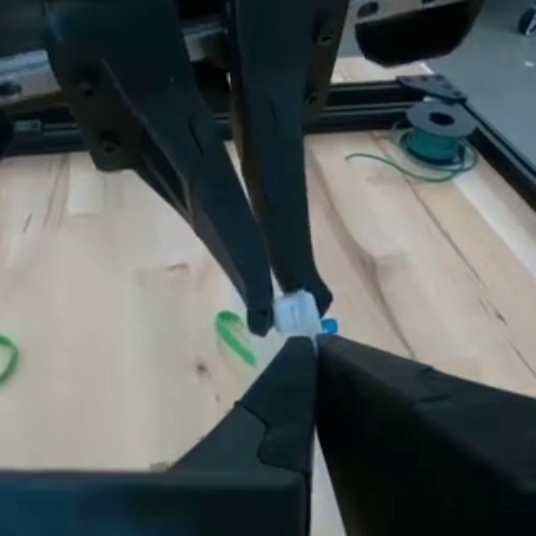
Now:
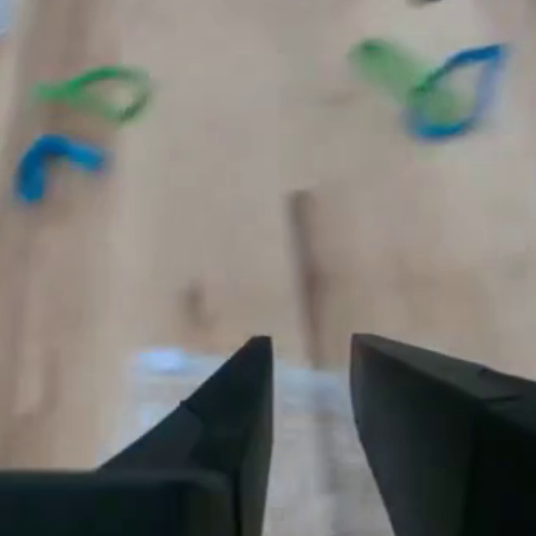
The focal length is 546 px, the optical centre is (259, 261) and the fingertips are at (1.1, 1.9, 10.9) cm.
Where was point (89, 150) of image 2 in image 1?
out of view
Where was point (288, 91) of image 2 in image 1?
[151, 359]
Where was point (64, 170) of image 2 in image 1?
out of view
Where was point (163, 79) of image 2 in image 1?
[33, 347]
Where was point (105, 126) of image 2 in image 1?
out of view
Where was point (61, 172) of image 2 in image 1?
out of view
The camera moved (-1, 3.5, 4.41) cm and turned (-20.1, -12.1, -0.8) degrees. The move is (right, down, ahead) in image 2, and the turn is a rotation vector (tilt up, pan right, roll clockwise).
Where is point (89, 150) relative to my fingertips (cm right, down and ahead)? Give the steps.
Same point in image 1: out of view, so can't triangulate
Depth ≈ 30.6 cm
Right of the camera = (x − centre x) × depth ÷ focal length = (89 − 259) × 30.6 ÷ 546 = -9.5 cm
Down from the camera = (y − centre y) × depth ÷ focal length = (150 − 261) × 30.6 ÷ 546 = -6.2 cm
Offset = (right, down, depth) − fingertips = (-9.5, -6.2, 30.6) − (1.1, 1.9, 10.9) = (-10.6, -8.1, 19.7) cm
Between the fingers? no
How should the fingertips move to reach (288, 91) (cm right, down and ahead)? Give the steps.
Same point in image 1: (151, 359)
Lens distortion: small
Corrected for the turn = (151, 359) rotated by (20.1, 12.1, 0.8) degrees = (269, 164)
Shift in y = 164 − 91 = 73 px
Pixels from centre = 164 − 261 = -97 px
Depth = (focal length × move down − pixels from centre × move ahead) ÷ shift = (546 × 3.5 − (-97) × 4.41) ÷ 73 = (1911 − (-427.77)) ÷ 73 = 2338.77 ÷ 73 = 32.0 cm
Right of the camera = (x − centre x) × depth ÷ focal length = (288 − 259) × 32.0 ÷ 546 = 1.7 cm
Down from the camera = (y − centre y) × depth ÷ focal length = (91 − 261) × 32.0 ÷ 546 = -10.0 cm
Offset = (right, down, depth) − fingertips = (1.7, -10.0, 32.0) − (1.1, 1.9, 10.9) = (0.6, -11.9, 21.1) cm
Between the fingers? no
